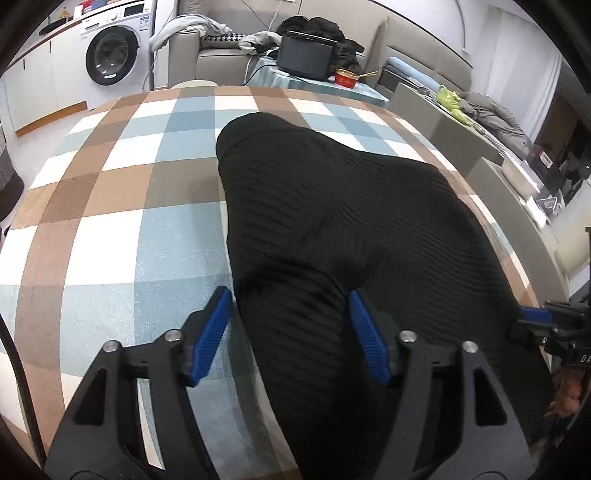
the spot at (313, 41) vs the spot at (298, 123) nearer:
the spot at (298, 123)
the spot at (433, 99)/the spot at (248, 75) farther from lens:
the spot at (248, 75)
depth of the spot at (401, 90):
84 centimeters
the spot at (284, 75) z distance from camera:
85 centimeters
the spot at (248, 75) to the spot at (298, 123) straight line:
139 centimeters
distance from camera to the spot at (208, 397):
10 centimeters
